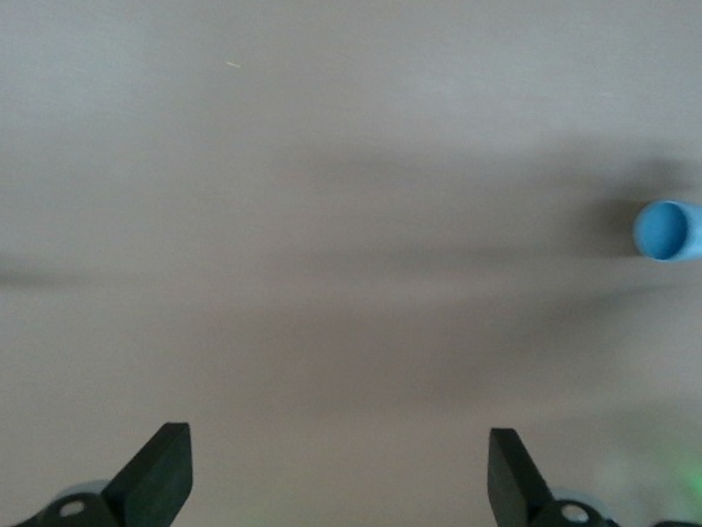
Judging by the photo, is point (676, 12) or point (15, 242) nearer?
point (15, 242)

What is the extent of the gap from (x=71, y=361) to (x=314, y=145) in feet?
1.10

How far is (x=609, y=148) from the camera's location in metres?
0.61

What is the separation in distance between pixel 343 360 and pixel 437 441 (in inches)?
7.46

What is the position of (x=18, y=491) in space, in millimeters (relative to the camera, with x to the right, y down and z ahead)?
(-358, 246, 558)

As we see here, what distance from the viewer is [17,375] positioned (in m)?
0.52

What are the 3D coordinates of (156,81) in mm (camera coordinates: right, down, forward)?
(-181, -169, 478)

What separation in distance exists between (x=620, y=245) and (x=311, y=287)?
0.42m

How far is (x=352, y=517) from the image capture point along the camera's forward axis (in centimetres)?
67.9

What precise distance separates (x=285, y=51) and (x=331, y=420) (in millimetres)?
423

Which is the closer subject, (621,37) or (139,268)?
(139,268)

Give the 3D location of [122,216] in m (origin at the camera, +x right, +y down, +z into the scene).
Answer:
(-0.224, -0.046, 0.505)

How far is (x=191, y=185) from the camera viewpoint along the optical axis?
511 mm

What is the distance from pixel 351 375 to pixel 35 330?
33.7 cm

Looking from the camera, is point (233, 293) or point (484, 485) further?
point (484, 485)

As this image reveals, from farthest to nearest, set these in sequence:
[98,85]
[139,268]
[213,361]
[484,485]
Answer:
[484,485] → [213,361] → [139,268] → [98,85]

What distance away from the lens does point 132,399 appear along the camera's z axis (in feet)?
1.84

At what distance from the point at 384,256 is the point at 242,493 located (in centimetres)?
34.1

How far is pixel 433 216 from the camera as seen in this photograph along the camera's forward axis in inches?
22.95

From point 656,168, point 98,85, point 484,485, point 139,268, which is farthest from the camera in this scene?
point 484,485

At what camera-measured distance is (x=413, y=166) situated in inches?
22.07

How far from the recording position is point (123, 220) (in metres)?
0.51

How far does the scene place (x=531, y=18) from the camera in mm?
545
